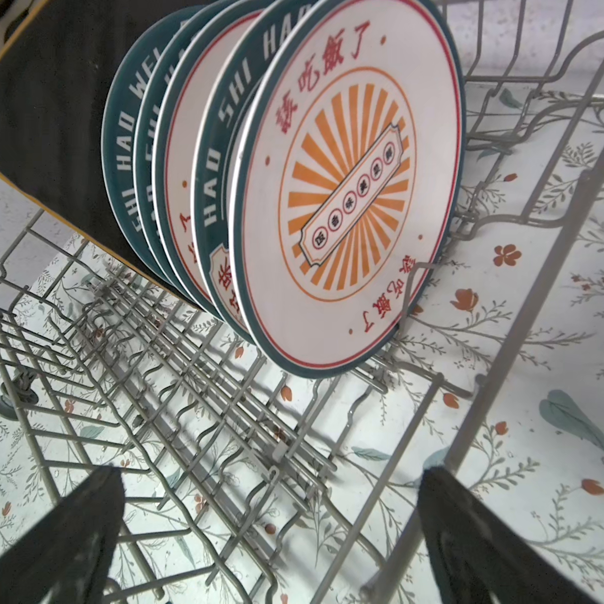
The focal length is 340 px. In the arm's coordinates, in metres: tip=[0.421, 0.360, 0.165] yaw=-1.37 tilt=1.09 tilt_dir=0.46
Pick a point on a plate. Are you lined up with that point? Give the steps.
Plate: at (341, 212)
Going straight down, the gripper lands at: (370, 503)
Gap right in the image ≈ 0.026 m (measured in the arm's xy plane; from this camera angle, the point appears left of the landing spot)
Gap up in the image ≈ 0.121 m
Image right, in the arm's axes = (cos(yaw), sin(yaw)) = (cos(-1.37), sin(-1.37)) = (0.199, -0.980)
Image up, in the arm's axes = (-sin(yaw), cos(yaw)) = (0.980, 0.199)
Move = gap right × image right + gap up × image up = 0.026 × (0.199, -0.980) + 0.121 × (0.980, 0.199) = (0.124, -0.001) m
Target = tip + move = (0.421, 0.360) + (0.124, -0.001) = (0.545, 0.359) m
Distance to move = √(0.124² + (-0.001)²) = 0.124 m
Lined up (within 0.02 m)? 0.124 ≥ 0.02, so no
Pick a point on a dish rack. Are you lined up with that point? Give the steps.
Dish rack: at (139, 357)
Going straight down, the gripper lands at: (370, 503)
Gap right in the image ≈ -0.197 m
Gap up in the image ≈ 0.118 m
Image right, in the arm's axes = (cos(yaw), sin(yaw)) = (cos(-1.37), sin(-1.37)) = (0.199, -0.980)
Image up, in the arm's axes = (-sin(yaw), cos(yaw)) = (0.980, 0.199)
Move = gap right × image right + gap up × image up = -0.197 × (0.199, -0.980) + 0.118 × (0.980, 0.199) = (0.076, 0.217) m
Target = tip + move = (0.421, 0.360) + (0.076, 0.217) = (0.497, 0.577) m
Distance to move = √(0.076² + 0.217²) = 0.230 m
Lined up (within 0.02 m)? 0.230 ≥ 0.02, so no
